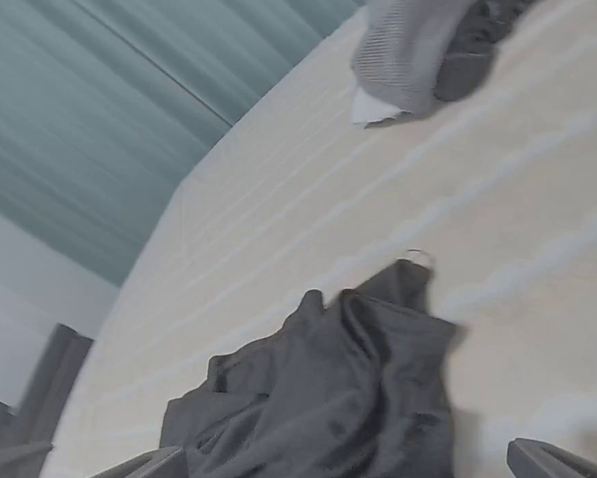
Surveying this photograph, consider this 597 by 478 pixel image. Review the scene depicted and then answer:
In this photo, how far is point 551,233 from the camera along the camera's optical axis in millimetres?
155

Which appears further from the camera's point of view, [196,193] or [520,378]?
[196,193]

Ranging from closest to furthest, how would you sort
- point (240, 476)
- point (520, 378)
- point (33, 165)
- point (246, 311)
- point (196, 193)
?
1. point (520, 378)
2. point (240, 476)
3. point (246, 311)
4. point (196, 193)
5. point (33, 165)

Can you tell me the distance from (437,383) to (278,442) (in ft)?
0.32

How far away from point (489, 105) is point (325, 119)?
1.038 feet

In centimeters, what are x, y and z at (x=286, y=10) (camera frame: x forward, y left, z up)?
(130.6, 6.6, 91.7)

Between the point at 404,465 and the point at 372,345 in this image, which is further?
the point at 372,345

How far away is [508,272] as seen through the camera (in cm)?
16.3

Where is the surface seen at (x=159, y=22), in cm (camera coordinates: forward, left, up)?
(135.2, 59.9, 91.6)

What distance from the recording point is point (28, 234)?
7.251 ft

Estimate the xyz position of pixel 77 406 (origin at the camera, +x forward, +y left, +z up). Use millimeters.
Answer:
(778, 579, -412)

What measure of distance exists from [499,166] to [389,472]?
0.19 meters

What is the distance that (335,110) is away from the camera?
0.52m

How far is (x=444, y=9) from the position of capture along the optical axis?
10.91 inches

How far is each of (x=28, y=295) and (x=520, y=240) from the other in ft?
8.84

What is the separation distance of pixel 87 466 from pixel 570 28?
86.0 cm

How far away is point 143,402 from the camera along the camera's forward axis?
1.434 feet

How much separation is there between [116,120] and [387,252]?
71.71 inches

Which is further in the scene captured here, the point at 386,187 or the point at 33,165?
the point at 33,165

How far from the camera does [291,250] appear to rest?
14.19 inches

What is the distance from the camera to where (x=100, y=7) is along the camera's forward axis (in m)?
1.30

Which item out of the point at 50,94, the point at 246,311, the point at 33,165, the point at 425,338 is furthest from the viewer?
the point at 33,165

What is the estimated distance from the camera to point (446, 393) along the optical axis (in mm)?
150
